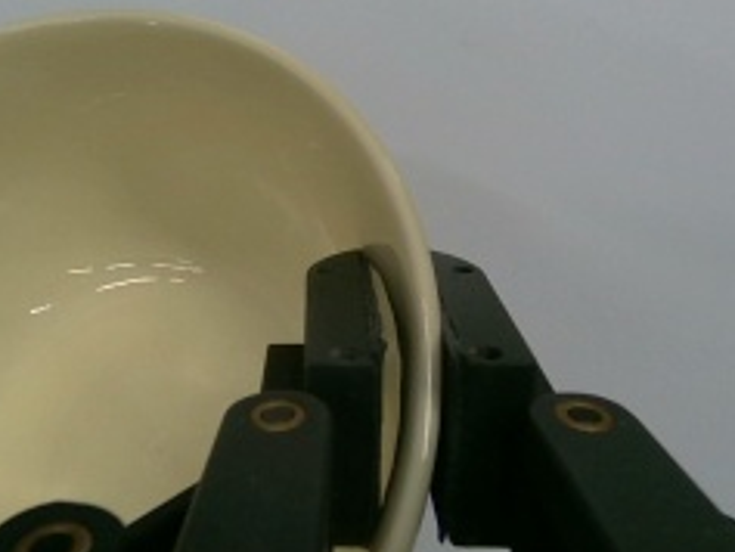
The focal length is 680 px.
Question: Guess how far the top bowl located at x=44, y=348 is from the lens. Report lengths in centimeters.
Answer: 17.7 centimeters

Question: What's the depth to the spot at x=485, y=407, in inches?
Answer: 3.0 inches

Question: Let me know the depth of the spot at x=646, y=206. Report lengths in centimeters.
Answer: 25.3 centimeters

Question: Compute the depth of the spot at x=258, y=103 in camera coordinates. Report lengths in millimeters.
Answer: 142 millimeters

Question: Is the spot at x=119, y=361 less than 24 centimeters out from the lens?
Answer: Yes

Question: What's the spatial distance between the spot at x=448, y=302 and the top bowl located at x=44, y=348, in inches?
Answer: 5.2 inches

